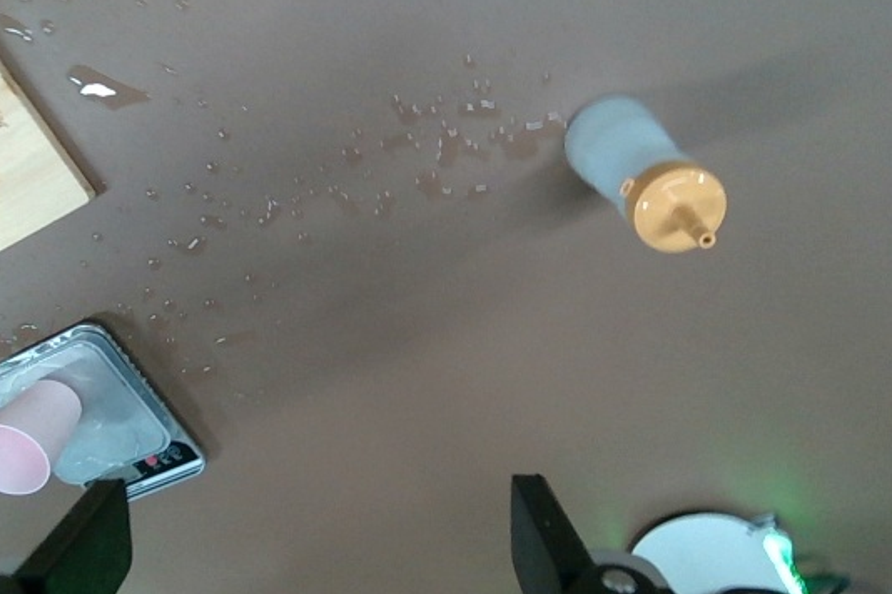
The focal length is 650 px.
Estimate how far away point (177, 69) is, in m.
0.522
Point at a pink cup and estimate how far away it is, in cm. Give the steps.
Position in the image: (14, 451)
Edge pixels: (3, 407), (50, 466)
Size in the image = √((50 - 3)² + (466 - 407)²) = 75 px
Physical size ≈ 6.7 cm
Distance = focal length · physical size / size in the image = 650 · 6.7 / 75 = 58.1 cm
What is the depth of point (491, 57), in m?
0.502
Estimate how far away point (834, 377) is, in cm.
60.5
